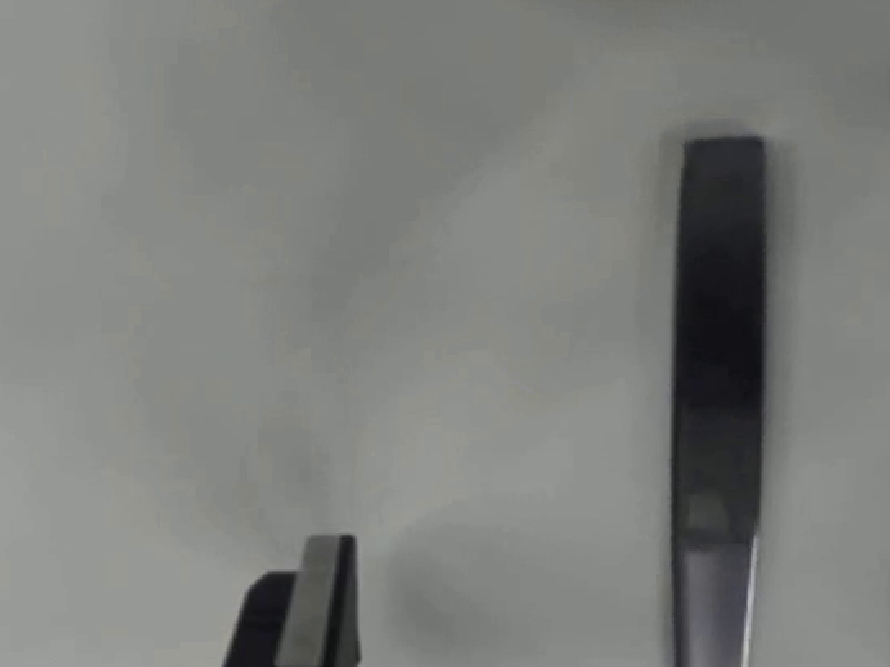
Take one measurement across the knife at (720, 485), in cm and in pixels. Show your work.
True size ~ 1.2 cm
Opposite edges: (671, 484), (761, 486)
Size in the image = sqrt((761 - 671)**2 + (486 - 484)**2) = 90 px
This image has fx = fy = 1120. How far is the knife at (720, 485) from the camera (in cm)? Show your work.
Distance = focal length * true size / size in the image = 1120 * 1.2 / 90 = 14.9 cm
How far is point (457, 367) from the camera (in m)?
0.152
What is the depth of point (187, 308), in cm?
15.6
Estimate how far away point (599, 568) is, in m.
0.158
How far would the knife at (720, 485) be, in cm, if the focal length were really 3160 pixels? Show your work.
Distance = focal length * true size / size in the image = 3160 * 1.2 / 90 = 42.1 cm
